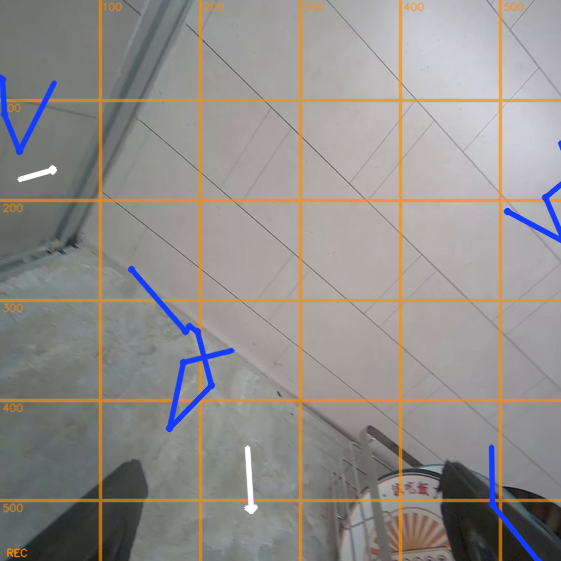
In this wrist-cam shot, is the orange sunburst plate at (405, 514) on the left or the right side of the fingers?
Going by the photo, right.
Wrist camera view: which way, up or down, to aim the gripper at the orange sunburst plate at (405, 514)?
Go down.
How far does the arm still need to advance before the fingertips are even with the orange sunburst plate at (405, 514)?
That'd be 0.171 meters.
